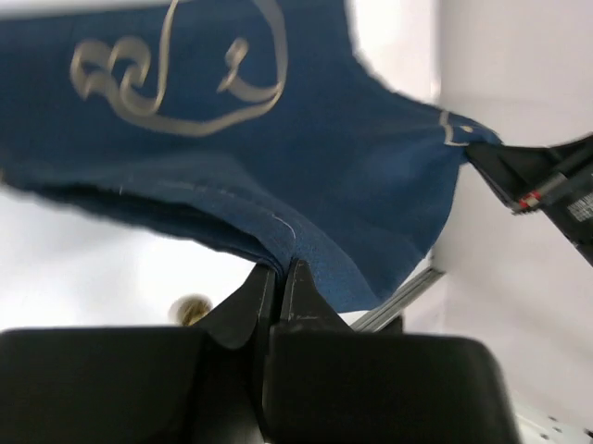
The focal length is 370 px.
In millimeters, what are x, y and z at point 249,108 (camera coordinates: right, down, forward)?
(-51, -127, 393)

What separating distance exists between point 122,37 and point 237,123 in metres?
0.126

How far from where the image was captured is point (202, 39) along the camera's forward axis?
354 millimetres

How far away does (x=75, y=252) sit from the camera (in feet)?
1.063

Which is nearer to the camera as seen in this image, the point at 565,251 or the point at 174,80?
the point at 174,80

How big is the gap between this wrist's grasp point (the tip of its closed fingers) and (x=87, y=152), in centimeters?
24.0

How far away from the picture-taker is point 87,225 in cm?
32.6

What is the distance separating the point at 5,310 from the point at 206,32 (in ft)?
1.005

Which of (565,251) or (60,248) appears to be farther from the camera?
(565,251)

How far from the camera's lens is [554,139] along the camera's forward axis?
24.75 inches

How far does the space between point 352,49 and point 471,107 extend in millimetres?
346

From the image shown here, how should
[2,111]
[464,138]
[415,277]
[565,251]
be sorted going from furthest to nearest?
[415,277]
[565,251]
[464,138]
[2,111]

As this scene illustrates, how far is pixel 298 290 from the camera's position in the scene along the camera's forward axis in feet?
0.343

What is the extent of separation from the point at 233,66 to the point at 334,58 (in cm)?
15.0

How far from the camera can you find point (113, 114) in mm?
314

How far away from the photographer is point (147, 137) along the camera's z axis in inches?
13.02

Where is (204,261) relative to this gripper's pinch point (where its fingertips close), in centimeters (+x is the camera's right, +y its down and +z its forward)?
(-10.0, 2.5, 26.9)

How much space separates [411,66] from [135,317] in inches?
22.91

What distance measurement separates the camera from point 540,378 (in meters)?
0.780

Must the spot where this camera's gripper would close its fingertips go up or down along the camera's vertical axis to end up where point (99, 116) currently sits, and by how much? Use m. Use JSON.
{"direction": "up", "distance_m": 0.110}

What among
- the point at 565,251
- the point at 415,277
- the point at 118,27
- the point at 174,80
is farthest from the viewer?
the point at 415,277

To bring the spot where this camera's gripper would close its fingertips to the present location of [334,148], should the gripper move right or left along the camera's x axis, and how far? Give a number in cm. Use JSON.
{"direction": "right", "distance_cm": 4.8}

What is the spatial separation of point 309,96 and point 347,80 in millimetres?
69

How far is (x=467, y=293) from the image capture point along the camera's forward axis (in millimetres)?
842

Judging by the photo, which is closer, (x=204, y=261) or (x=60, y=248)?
(x=60, y=248)

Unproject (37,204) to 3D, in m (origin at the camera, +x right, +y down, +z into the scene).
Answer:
(-0.214, -0.017, 0.298)

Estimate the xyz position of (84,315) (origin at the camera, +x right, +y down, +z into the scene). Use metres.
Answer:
(-0.200, 0.086, 0.340)
